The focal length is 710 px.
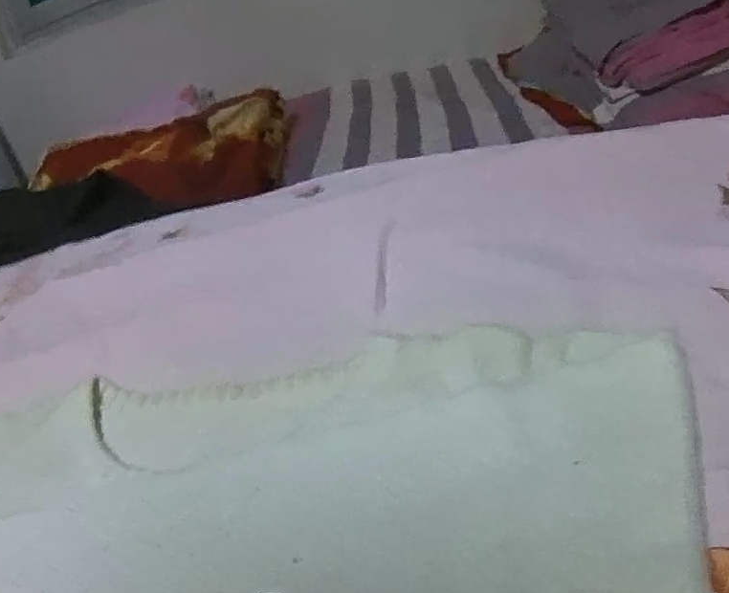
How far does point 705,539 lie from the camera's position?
19.8 cm

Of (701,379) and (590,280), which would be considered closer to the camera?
(701,379)

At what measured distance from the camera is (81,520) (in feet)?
0.887

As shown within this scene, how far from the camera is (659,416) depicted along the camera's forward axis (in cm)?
24.8

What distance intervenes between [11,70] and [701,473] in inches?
78.47

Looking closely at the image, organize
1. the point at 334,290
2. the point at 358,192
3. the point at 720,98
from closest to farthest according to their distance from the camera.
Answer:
the point at 334,290, the point at 358,192, the point at 720,98

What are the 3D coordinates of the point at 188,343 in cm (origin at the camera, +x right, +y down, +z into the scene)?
(-9.1, 2.2, 36.4)

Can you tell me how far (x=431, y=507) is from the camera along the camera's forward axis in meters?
0.236

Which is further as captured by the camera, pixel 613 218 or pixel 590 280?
pixel 613 218

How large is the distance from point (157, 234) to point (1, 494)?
0.254m

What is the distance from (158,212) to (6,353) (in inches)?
28.53

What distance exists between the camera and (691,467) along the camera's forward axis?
0.224 meters

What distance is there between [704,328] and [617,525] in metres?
0.120

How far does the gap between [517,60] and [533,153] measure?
48.73 inches

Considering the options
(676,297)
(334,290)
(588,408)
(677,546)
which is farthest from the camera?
(334,290)

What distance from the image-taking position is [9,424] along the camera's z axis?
1.130ft

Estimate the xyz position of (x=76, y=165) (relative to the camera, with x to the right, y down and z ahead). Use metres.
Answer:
(-0.599, -0.292, 1.398)

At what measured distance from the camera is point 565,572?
20.1 cm

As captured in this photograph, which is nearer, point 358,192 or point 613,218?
point 613,218

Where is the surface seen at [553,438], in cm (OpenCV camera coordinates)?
(6.9, 5.1, 25.1)

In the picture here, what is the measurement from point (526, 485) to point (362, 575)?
0.065 m

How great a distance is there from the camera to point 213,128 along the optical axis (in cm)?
128.0

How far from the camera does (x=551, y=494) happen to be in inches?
9.00
